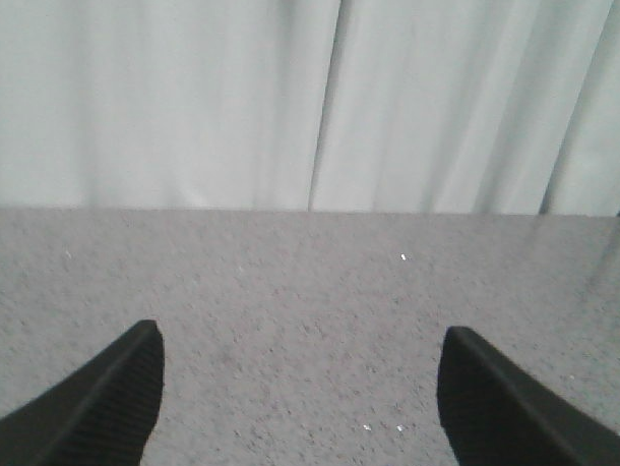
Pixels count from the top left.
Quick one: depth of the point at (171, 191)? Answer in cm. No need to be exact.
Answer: 57 cm
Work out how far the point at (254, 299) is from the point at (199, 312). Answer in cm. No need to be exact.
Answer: 5 cm
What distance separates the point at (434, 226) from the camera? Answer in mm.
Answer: 671 mm
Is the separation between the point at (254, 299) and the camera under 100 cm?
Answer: yes
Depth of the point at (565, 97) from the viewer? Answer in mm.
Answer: 682 mm
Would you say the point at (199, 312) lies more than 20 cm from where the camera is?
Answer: yes
